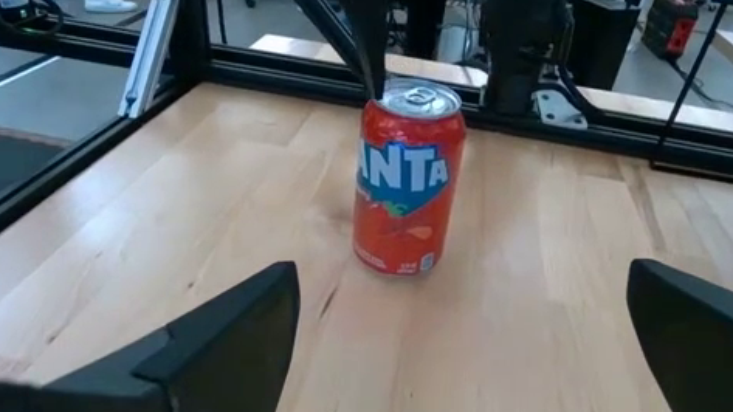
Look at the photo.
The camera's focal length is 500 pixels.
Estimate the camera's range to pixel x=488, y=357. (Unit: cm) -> 29.5 cm
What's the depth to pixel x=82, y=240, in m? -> 0.358 m
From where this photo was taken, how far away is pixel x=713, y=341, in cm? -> 7.5 cm
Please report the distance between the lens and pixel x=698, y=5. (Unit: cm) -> 326.0 cm
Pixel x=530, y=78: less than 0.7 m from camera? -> Yes
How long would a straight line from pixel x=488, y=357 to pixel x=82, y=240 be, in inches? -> 10.9 in
